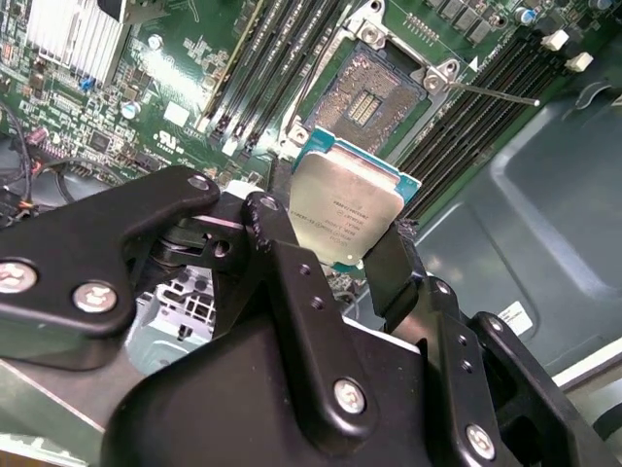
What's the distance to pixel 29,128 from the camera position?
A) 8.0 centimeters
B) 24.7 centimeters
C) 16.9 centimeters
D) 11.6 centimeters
B) 24.7 centimeters
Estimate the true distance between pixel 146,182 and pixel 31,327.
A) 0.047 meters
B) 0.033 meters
A) 0.047 meters
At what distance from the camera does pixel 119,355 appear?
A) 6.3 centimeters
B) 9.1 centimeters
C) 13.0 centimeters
A) 6.3 centimeters
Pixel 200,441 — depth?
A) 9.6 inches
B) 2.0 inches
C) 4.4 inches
B) 2.0 inches
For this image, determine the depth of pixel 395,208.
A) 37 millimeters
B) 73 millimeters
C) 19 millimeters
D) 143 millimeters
D) 143 millimeters
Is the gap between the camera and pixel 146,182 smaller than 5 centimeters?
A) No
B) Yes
A) No
